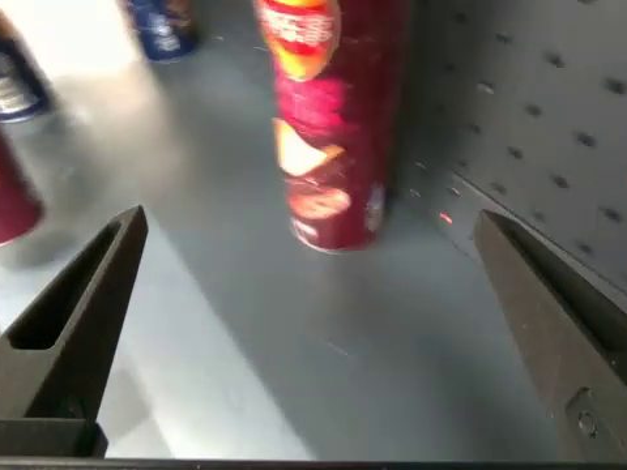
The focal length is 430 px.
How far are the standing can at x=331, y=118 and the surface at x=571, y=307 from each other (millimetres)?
142 mm

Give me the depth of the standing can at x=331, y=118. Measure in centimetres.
20.6 cm

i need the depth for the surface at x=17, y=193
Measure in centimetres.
27.3 cm

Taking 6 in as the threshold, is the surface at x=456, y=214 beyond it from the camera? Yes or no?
yes

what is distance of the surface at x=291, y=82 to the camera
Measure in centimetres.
19.8 cm

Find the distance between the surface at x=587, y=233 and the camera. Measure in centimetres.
21.2 cm

